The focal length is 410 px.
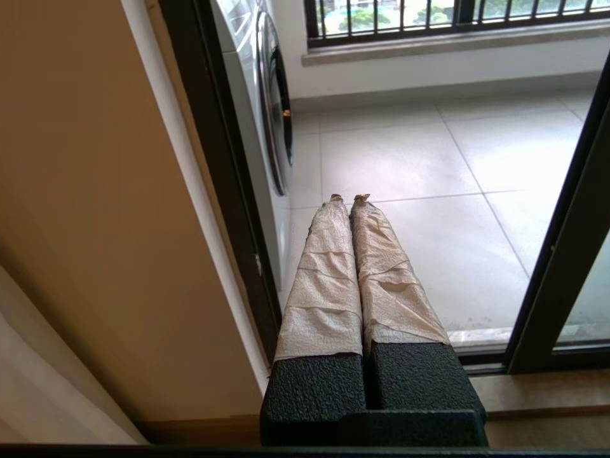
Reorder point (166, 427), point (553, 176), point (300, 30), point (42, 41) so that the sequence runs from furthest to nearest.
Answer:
point (300, 30)
point (553, 176)
point (166, 427)
point (42, 41)

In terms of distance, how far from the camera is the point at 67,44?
0.39 m

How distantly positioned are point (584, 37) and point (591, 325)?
1671mm

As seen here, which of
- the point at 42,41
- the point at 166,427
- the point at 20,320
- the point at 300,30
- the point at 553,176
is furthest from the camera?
the point at 300,30

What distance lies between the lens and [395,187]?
1666 mm

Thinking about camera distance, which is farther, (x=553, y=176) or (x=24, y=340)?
(x=553, y=176)

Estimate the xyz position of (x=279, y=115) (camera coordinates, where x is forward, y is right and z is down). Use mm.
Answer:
(1217, -72, -330)

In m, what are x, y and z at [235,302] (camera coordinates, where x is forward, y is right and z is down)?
(0.694, -0.115, 0.123)

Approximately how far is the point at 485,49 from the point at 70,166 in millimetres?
2164

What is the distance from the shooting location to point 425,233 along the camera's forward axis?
56.43 inches

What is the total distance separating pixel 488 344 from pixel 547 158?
103.7cm

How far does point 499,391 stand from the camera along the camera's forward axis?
3.108ft

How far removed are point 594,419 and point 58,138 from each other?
112.5 centimetres

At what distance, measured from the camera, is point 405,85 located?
2221mm

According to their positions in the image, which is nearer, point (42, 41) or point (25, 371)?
point (42, 41)

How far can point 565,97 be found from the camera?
2.11 metres

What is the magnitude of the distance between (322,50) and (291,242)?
3.931ft

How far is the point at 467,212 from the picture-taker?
4.905 feet

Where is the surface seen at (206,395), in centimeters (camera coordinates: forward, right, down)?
(84.0, -19.9, 33.8)

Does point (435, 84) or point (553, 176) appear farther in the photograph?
point (435, 84)

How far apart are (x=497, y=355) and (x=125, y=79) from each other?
1006 millimetres

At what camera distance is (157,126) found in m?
0.45

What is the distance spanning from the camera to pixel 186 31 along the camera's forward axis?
465 mm
